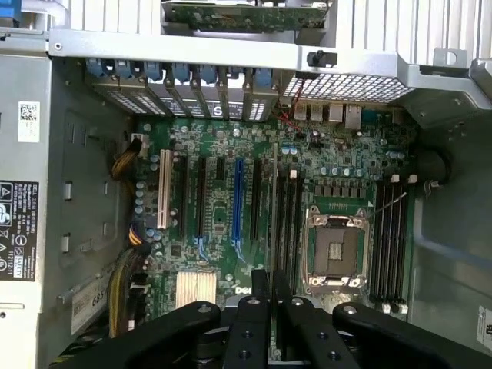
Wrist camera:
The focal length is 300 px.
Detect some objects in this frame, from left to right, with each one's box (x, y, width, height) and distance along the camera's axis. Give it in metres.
black yellow cable bundle: [108, 225, 43, 113], 0.260 m
black yellow cable bundle: [111, 138, 31, 43], 0.273 m
green circuit board: [133, 110, 284, 209], 0.348 m
green motherboard: [133, 109, 284, 210], 0.345 m
green circuit board: [164, 2, 163, 31], 0.303 m
black RAM slot: [179, 157, 9, 81], 0.335 m
black RAM slot: [195, 157, 12, 81], 0.334 m
black RAM slot: [216, 158, 9, 23], 0.335 m
blue PCIe slot: [231, 158, 13, 103], 0.336 m
black RAM slot: [250, 160, 12, 80], 0.340 m
red black wire: [274, 80, 30, 51], 0.335 m
black RAM slot: [275, 171, 12, 99], 0.346 m
black RAM slot: [370, 182, 15, 118], 0.351 m
black RAM slot: [387, 184, 15, 117], 0.352 m
black RAM slot: [395, 187, 13, 115], 0.350 m

